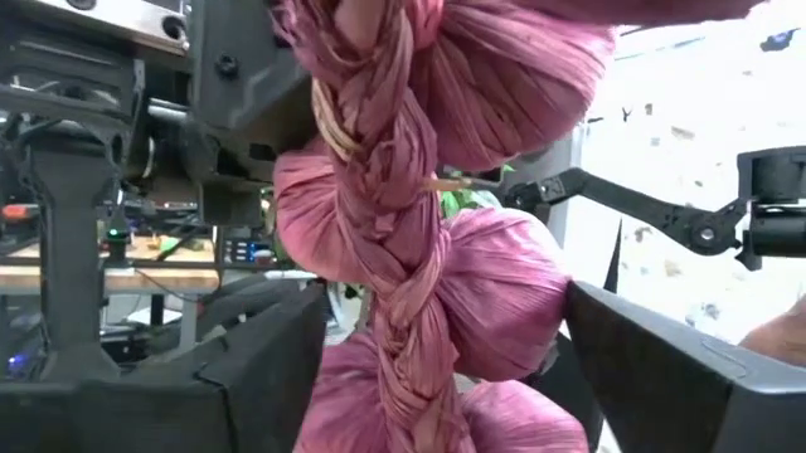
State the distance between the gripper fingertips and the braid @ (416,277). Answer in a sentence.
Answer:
Measured at the fingertips, my distance to the braid @ (416,277) is 2.2 cm.
